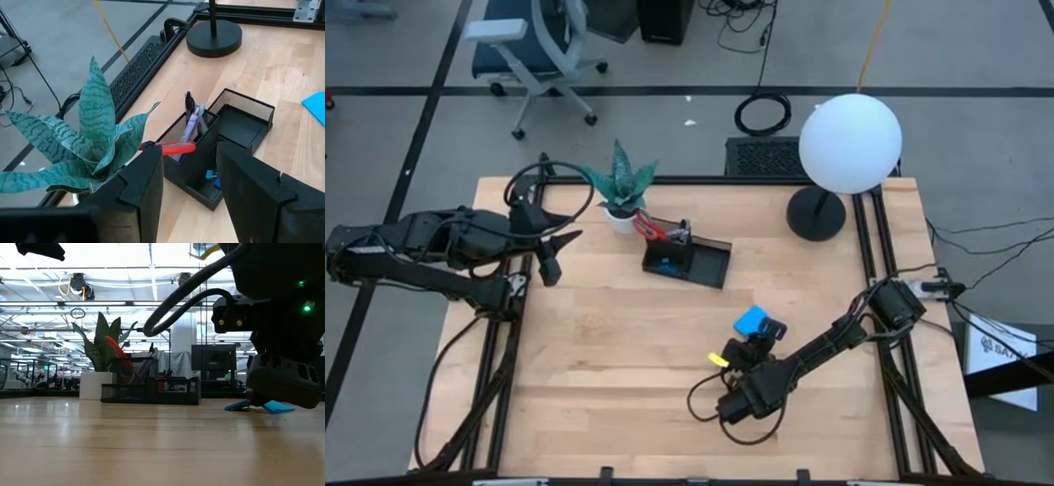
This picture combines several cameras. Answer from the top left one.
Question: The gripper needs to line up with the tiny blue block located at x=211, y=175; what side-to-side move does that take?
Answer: Right by 6.8 cm

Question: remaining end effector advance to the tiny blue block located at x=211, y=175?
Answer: 26.4 cm

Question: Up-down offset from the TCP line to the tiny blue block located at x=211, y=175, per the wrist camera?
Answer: Down by 20.1 cm

